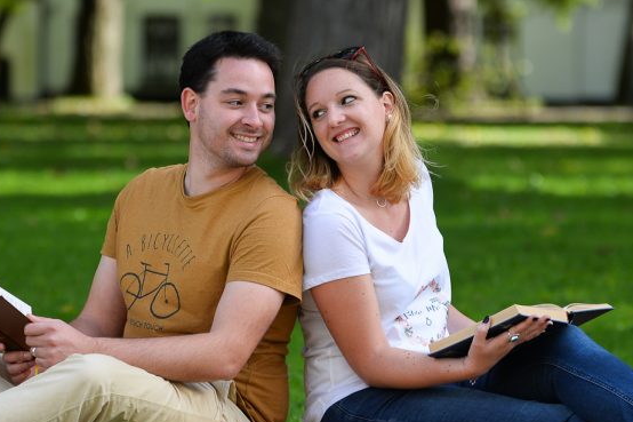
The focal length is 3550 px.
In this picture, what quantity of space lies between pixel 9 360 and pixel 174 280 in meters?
0.59

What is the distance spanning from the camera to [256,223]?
11.0 m

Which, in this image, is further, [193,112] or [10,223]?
[10,223]

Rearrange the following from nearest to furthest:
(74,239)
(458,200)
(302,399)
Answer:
1. (302,399)
2. (74,239)
3. (458,200)

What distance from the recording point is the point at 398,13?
1430 inches

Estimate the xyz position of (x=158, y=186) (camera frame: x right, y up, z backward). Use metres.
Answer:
(-0.52, 0.08, -11.57)

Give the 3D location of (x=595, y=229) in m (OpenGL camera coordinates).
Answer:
(2.34, -0.15, -29.83)

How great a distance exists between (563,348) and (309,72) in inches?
48.2

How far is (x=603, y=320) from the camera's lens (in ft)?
65.6

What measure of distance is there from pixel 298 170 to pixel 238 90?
648 mm

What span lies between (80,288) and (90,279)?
0.85m

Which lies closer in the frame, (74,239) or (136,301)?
(136,301)

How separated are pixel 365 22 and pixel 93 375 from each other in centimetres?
2502

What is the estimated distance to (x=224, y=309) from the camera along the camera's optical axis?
35.4ft

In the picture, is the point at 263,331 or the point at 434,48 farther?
the point at 434,48

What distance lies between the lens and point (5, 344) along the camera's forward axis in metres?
11.3

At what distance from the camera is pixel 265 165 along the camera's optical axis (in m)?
37.3

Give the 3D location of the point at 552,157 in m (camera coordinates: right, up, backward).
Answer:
(3.23, 0.73, -48.64)

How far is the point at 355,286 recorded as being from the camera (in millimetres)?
10970

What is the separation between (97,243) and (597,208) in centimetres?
817

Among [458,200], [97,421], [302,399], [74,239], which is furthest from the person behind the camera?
[458,200]

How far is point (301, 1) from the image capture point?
3570 cm

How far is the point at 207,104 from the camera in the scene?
11115 millimetres
